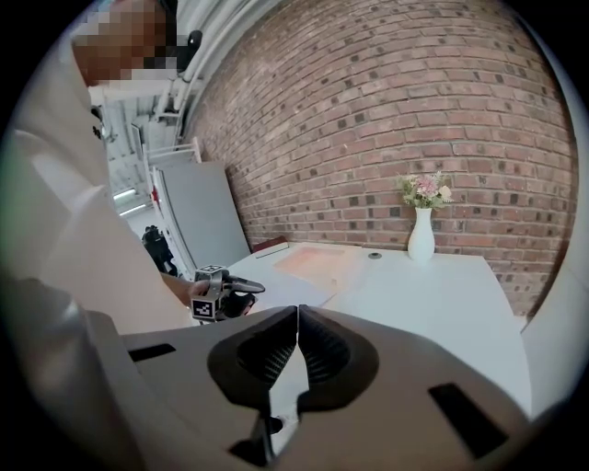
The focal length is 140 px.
- What's the z-distance of point (222, 283) from the camera, in cm?
= 34.8
- What's the z-distance of point (207, 315) from the camera, in cm?
= 28.1
- What's the z-distance of point (275, 257) from the camera, in cm?
= 90.4
- What's the z-distance of point (281, 120) from the camera, in cm?
= 75.0
